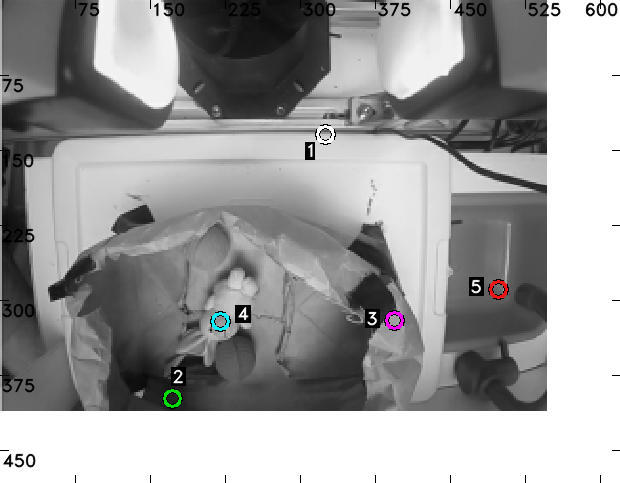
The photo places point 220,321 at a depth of twenty-six centimetres.
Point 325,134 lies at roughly twenty-eight centimetres from the camera.
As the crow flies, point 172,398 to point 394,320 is twenty-five centimetres.
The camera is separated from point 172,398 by twenty-eight centimetres.
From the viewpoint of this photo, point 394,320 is eighteen centimetres away.
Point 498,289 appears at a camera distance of thirty-one centimetres.
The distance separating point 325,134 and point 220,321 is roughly twenty-one centimetres.
